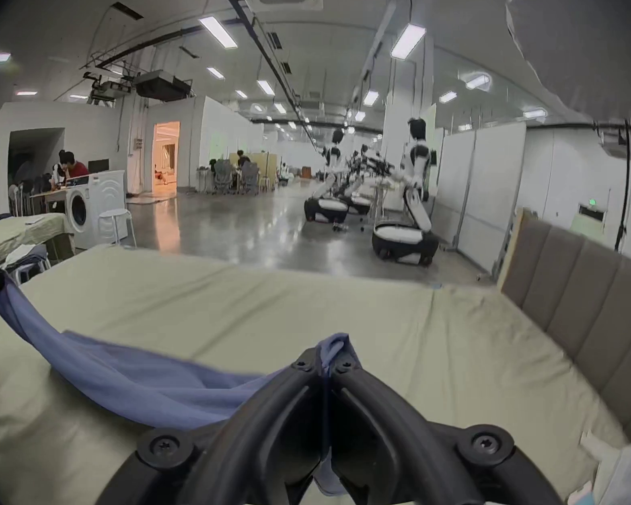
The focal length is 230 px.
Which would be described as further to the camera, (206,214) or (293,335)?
(206,214)

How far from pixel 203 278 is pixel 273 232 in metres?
2.528

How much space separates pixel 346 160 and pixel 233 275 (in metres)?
3.491

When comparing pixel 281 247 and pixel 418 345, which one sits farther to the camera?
pixel 281 247

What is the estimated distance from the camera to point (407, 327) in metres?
0.544

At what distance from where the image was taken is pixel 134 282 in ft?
1.979

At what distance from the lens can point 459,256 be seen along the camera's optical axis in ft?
9.091

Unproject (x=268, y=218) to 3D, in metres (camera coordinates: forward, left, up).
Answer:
(3.963, 0.825, 0.607)

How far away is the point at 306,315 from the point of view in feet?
1.882

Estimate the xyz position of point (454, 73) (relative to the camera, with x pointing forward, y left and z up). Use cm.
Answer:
(481.9, -429.1, 567.5)

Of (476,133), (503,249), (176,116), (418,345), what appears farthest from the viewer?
(176,116)

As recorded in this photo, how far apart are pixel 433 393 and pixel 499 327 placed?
1.292 feet

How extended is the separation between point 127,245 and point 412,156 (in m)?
3.294

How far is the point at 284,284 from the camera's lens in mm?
725

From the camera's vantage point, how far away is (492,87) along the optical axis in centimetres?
476.3

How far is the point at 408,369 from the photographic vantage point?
0.403 meters

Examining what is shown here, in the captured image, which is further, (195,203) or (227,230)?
(195,203)

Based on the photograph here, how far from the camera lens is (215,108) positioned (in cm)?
622.0

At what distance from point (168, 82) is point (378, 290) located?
7491mm

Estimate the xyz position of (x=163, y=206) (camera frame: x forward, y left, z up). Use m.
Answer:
(4.421, 3.446, 1.041)

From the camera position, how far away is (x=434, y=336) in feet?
1.670

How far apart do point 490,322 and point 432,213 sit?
12.148 ft

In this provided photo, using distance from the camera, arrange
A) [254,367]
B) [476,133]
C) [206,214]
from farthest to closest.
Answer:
1. [206,214]
2. [476,133]
3. [254,367]
